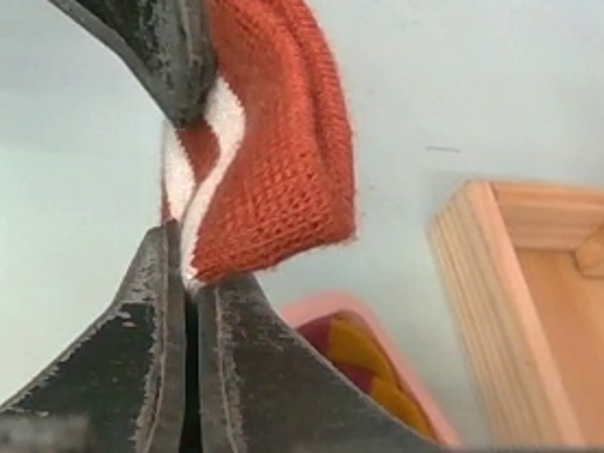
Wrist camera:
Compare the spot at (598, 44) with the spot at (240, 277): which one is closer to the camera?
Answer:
the spot at (240, 277)
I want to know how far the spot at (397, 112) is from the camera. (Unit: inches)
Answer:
24.8 inches
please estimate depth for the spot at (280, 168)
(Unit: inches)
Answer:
4.5 inches
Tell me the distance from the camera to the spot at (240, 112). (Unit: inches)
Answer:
5.2 inches
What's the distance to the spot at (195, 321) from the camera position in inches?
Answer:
4.2 inches
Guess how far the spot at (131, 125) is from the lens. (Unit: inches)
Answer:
21.2 inches
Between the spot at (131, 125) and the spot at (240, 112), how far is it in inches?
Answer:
16.6 inches
